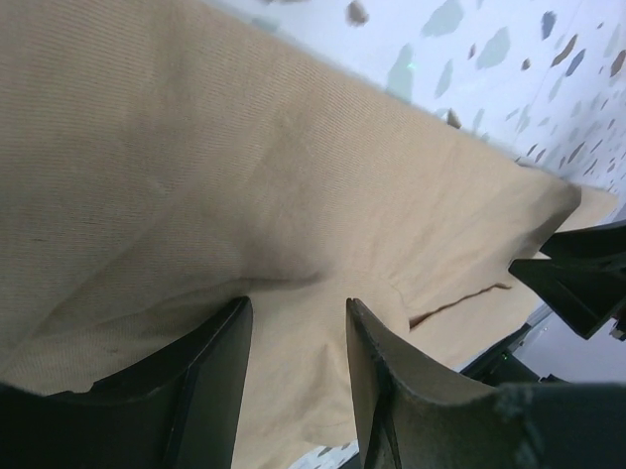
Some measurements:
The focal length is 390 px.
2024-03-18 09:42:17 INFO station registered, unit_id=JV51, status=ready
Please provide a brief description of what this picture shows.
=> The picture shows a crumpled tan cloth lying on a white surface with a speckled pattern, with dark gripper fingers in the foreground and another dark mechanical part at the right.
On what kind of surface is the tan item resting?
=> A white surface with grey and brown spots
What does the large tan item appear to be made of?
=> It appears to be made of soft fabric.
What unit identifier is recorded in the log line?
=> The recorded unit identifier is JV51.
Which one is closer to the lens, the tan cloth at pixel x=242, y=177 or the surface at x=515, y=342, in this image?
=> The tan cloth at pixel x=242, y=177.
